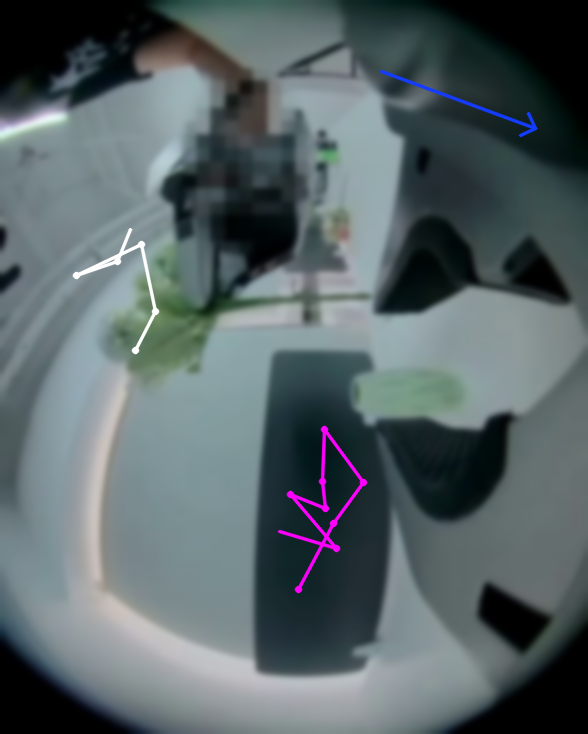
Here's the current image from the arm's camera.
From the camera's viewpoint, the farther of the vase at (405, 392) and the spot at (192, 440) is the spot at (192, 440).
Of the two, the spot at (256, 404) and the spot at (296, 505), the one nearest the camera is the spot at (296, 505).
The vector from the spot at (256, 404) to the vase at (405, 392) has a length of 17.6 in.
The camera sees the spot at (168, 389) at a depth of 22.6 in.
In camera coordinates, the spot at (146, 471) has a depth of 16.5 in.
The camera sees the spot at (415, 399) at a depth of 5.7 in.
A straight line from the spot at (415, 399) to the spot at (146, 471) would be 29.1 in long.
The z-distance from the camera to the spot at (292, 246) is 5.6 in.
